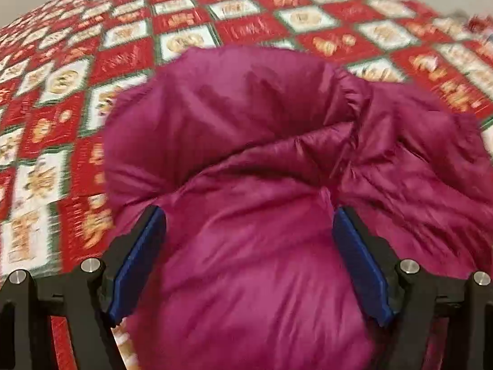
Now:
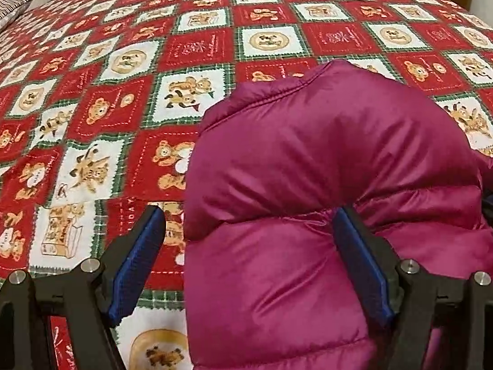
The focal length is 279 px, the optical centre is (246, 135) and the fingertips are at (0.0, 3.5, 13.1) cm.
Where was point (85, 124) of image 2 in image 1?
[31, 143]
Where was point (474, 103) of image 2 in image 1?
[385, 65]
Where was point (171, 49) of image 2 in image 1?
[99, 64]
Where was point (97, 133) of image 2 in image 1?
[43, 149]
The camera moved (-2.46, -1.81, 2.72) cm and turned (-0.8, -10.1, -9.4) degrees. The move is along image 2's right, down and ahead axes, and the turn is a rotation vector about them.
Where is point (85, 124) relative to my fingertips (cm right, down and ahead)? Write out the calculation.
In image 1: (31, 143)
Lens distortion: too large to triangulate
Depth: about 24.3 cm
Right of the camera: about -16.0 cm
Down from the camera: about -1.1 cm
From the fingertips = (right, down, depth) - fingertips = (-16.0, -1.1, 24.3) - (0.0, 3.5, 13.1) = (-16.0, -4.6, 11.2) cm
Would the fingertips close on that exact spot? no
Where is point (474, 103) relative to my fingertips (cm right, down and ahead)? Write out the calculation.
In image 1: (385, 65)
Lens distortion: too large to triangulate
Depth: about 21.0 cm
Right of the camera: about 23.0 cm
Down from the camera: about -3.2 cm
From the fingertips = (right, down, depth) - fingertips = (23.0, -3.2, 21.0) - (0.0, 3.5, 13.1) = (23.0, -6.7, 7.9) cm
Would the fingertips close on that exact spot? no
